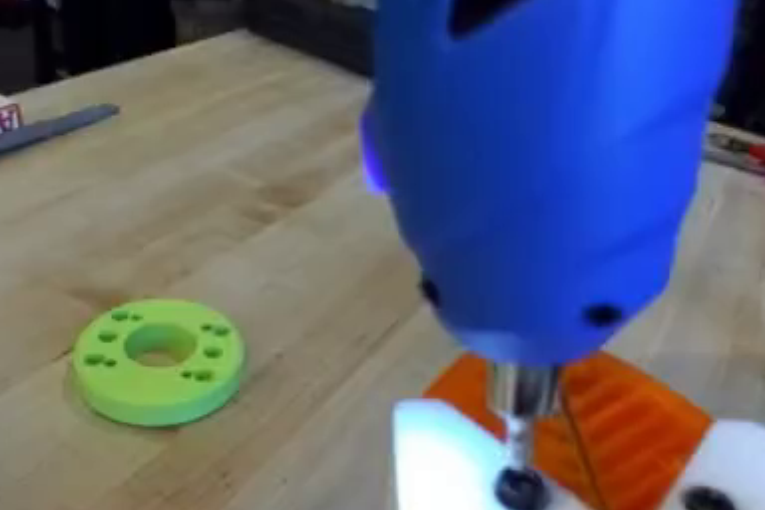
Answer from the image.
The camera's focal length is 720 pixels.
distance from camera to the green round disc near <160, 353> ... 412 mm
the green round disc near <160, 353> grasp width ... 88 mm
